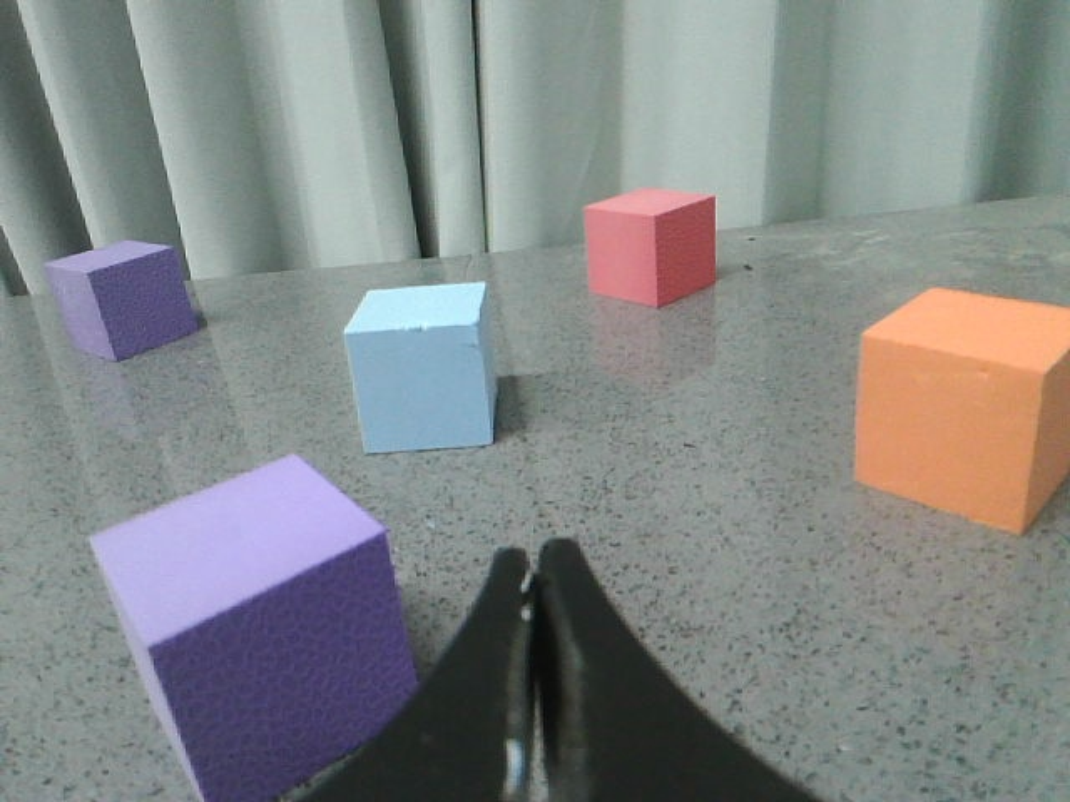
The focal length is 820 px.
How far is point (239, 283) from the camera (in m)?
0.681
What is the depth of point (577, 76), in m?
0.667
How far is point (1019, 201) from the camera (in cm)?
67.6
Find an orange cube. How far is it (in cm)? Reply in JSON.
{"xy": [963, 371], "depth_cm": 27.5}
